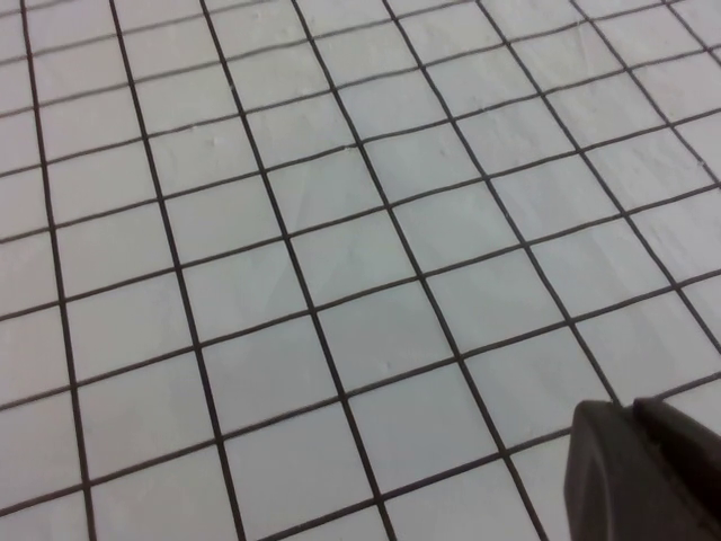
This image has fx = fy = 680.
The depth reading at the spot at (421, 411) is 26.3 centimetres.
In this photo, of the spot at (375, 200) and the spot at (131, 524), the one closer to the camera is the spot at (131, 524).
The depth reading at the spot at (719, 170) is 32.7 centimetres.
